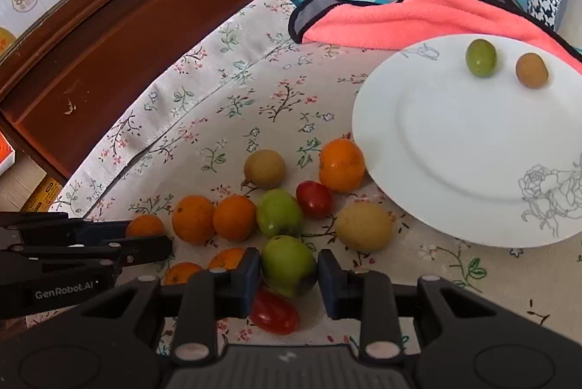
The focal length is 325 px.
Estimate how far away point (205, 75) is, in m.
0.346
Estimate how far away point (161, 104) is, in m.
0.330
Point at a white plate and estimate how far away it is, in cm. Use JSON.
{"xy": [487, 170], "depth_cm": 17.3}
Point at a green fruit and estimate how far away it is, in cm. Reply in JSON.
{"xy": [289, 263], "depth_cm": 13.3}
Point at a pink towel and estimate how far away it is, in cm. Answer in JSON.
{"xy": [400, 16], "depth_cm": 26.8}
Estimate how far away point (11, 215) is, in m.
0.177
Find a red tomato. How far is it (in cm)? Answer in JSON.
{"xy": [276, 312], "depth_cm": 15.7}
